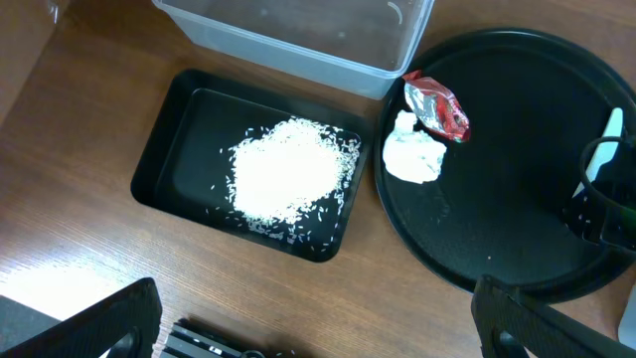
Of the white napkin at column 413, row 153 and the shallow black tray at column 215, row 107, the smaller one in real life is the white napkin.
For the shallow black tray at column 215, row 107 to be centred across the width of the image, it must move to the right.
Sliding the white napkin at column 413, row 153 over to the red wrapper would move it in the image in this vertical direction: up.
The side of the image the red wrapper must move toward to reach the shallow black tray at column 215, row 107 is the left.
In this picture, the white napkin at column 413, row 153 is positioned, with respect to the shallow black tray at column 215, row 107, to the right.
